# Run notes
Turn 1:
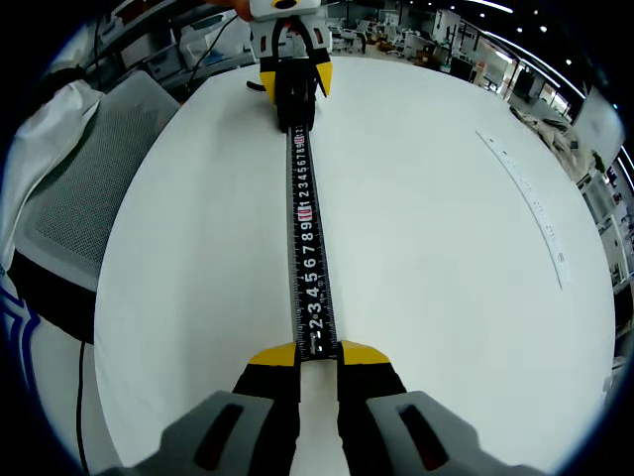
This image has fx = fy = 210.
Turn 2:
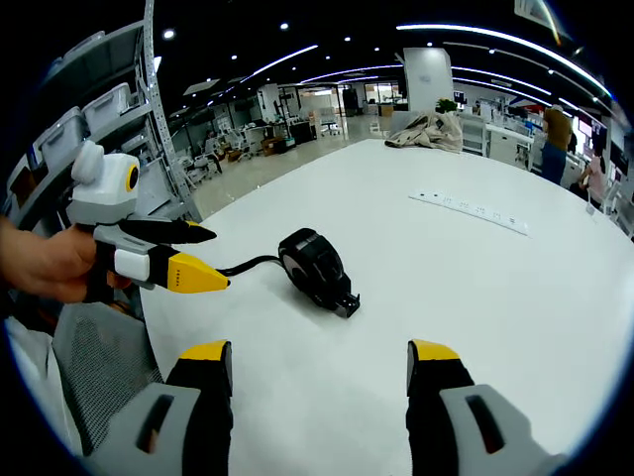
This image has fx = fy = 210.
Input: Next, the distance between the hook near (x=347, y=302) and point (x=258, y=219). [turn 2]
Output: approx. 12.6 in
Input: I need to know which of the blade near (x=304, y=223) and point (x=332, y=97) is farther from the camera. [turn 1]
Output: point (x=332, y=97)
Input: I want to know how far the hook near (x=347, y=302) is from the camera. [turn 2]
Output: approx. 9.6 in
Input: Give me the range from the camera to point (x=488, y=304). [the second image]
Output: approx. 8.0 in
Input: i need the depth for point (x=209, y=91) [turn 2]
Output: approx. 167.0 in
